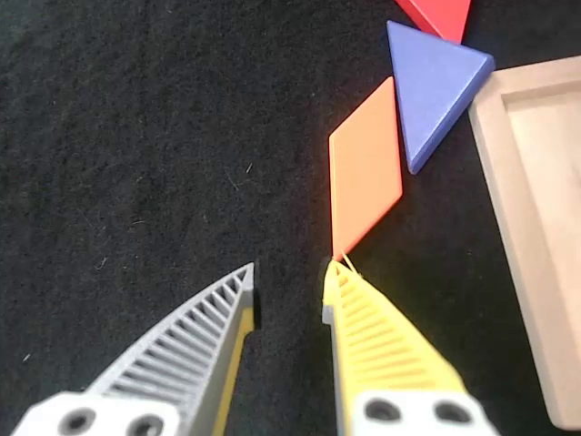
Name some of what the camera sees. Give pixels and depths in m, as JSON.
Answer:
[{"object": "red triangle", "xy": [435, 13], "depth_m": 0.164}, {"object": "blue triangle", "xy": [431, 90], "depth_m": 0.154}, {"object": "orange parallelogram", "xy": [364, 173], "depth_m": 0.151}]

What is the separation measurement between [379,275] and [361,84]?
0.076 meters

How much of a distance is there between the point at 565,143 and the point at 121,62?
0.183 m

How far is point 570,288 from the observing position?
0.136m

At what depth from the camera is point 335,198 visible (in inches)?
5.93

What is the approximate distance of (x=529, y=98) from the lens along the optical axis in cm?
15.5

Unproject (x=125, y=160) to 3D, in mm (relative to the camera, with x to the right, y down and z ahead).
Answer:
(-68, -24, 170)

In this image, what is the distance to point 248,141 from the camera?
6.50 inches

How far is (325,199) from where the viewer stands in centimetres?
15.4

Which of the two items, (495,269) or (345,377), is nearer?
(345,377)

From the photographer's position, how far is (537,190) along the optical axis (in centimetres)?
14.5

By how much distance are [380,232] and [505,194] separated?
0.045 metres

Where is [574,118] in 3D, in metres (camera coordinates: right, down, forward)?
(0.103, -0.036, 0.150)

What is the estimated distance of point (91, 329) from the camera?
15.3cm

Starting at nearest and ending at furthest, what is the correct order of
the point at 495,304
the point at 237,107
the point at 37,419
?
the point at 37,419 < the point at 495,304 < the point at 237,107

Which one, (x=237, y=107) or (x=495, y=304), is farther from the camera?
(x=237, y=107)

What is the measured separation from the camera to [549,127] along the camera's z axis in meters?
0.150

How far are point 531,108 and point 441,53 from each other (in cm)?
3.9
